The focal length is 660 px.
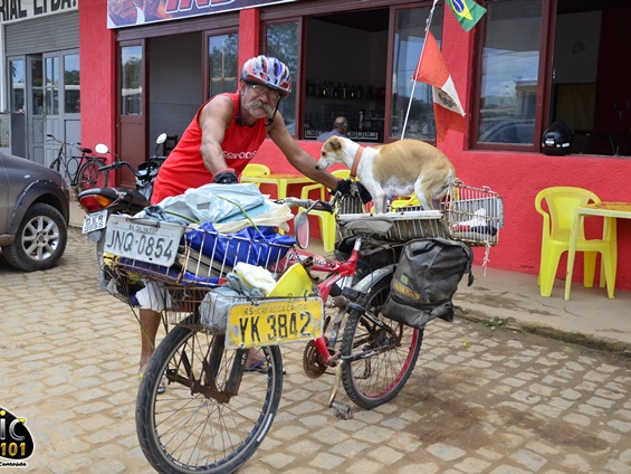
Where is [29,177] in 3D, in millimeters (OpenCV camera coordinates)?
(-2972, -621, 6836)

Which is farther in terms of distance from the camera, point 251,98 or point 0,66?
point 0,66

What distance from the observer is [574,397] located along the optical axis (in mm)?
4096

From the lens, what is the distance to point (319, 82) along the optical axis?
12.4 metres

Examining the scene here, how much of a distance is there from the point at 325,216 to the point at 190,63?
290 inches

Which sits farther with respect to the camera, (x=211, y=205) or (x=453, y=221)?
(x=453, y=221)

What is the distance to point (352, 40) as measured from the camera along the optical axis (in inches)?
534

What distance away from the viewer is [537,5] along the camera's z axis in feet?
22.2

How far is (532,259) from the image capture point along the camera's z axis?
682 centimetres

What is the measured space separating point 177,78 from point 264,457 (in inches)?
456

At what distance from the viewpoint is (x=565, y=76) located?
1233 cm

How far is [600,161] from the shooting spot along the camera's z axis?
21.0 feet

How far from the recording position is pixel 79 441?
10.7 feet

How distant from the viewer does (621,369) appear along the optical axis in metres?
4.64

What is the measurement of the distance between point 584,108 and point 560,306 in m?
7.72

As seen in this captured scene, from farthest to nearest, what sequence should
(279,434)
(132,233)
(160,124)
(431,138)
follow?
(160,124) → (431,138) → (279,434) → (132,233)

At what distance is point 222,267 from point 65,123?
38.6 feet

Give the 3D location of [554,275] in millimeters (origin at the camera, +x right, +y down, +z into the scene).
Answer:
(2185, 352, 6091)

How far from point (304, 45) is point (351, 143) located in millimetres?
3589

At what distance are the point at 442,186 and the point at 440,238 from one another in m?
1.65

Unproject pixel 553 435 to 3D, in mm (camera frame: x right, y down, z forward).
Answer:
(1264, 1053, 3538)

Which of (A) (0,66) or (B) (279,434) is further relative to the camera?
(A) (0,66)

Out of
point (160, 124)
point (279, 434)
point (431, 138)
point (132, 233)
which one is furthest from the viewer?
point (160, 124)
